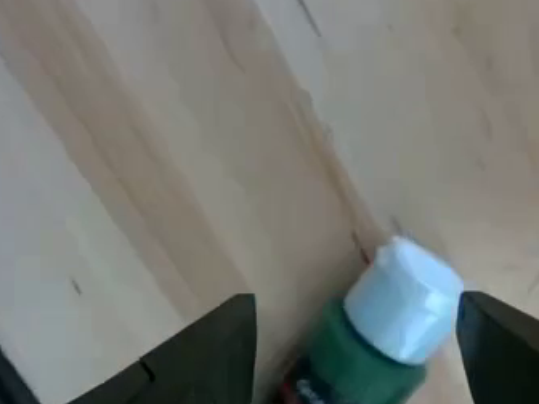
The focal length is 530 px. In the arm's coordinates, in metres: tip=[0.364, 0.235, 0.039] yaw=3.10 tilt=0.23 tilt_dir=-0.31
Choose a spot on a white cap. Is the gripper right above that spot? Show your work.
White cap: pixel (406, 295)
Spot straight below the gripper: (387, 271)
Offset right in the picture: about 0.005 m
Offset up in the picture: about -0.005 m
Picture right, in the arm's axes = (cos(yaw), sin(yaw)) = (cos(3.10), sin(3.10)) = (-0.999, 0.042)
Picture up, in the arm's axes = (-sin(yaw), cos(yaw)) = (-0.042, -0.999)
Move = offset right * picture right + offset up * picture up = 0.005 * (-0.999, 0.042) + (-0.005) * (-0.042, -0.999) = (-0.005, 0.005) m
Goal = tip + move = (0.364, 0.235) + (-0.005, 0.005) = (0.359, 0.240) m
Distance to move = sqrt((-0.005)^2 + 0.005^2) = 0.007 m
Lined up (within 0.02 m)? 0.007 < 0.02, so yes
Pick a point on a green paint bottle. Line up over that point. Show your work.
Green paint bottle: pixel (347, 388)
Spot straight below the gripper: (387, 271)
Offset right in the picture: about -0.008 m
Offset up in the picture: about -0.029 m
Picture right, in the arm's axes = (cos(yaw), sin(yaw)) = (cos(3.10), sin(3.10)) = (-0.999, 0.042)
Picture up, in the arm's axes = (-sin(yaw), cos(yaw)) = (-0.042, -0.999)
Move = offset right * picture right + offset up * picture up = -0.008 * (-0.999, 0.042) + (-0.029) * (-0.042, -0.999) = (0.009, 0.029) m
Goal = tip + move = (0.364, 0.235) + (0.009, 0.029) = (0.373, 0.264) m
Distance to move = sqrt(0.009^2 + 0.029^2) = 0.030 m
Already lined up (within 0.02 m)? 0.030 >= 0.02, so no
